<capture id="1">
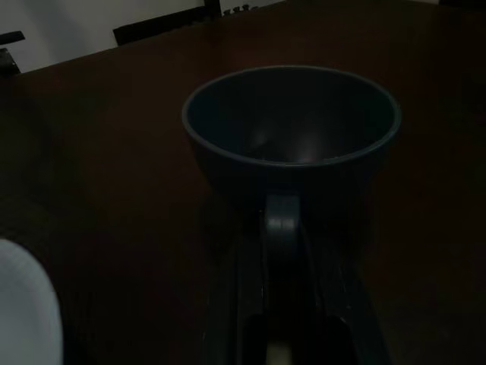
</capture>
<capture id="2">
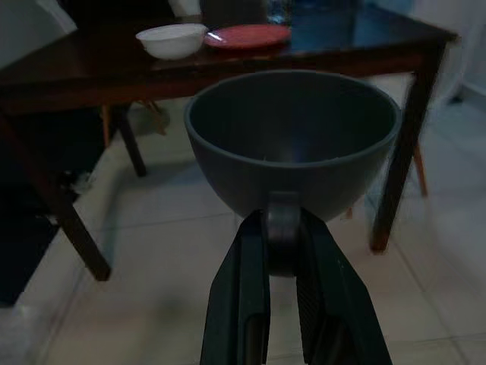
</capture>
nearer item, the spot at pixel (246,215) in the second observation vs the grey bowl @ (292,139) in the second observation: the spot at pixel (246,215) in the second observation
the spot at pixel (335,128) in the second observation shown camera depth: 15.5 cm
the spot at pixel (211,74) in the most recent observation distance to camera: 61.7 cm
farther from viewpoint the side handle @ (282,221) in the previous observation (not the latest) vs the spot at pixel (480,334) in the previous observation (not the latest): the spot at pixel (480,334) in the previous observation (not the latest)
